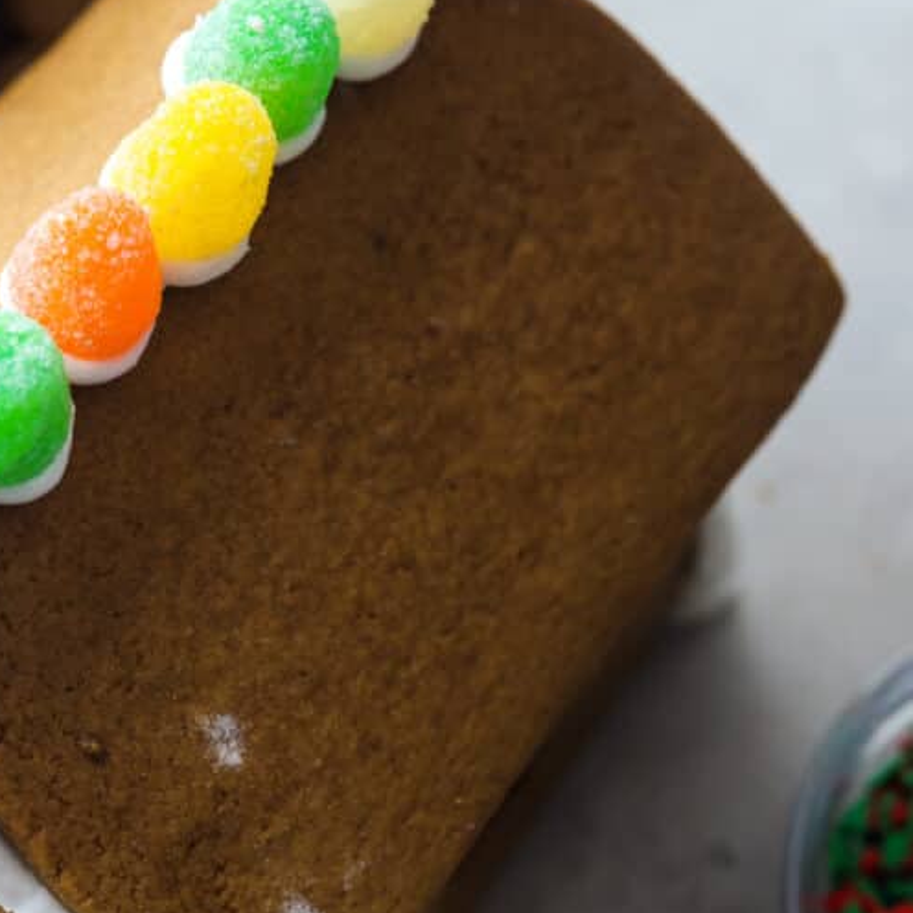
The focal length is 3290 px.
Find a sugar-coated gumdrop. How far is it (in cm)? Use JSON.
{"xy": [89, 280], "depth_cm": 32.0}
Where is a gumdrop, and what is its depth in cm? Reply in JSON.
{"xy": [199, 177], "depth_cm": 32.8}
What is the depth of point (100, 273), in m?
0.321
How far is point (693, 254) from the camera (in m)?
0.362
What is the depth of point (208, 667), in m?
0.326
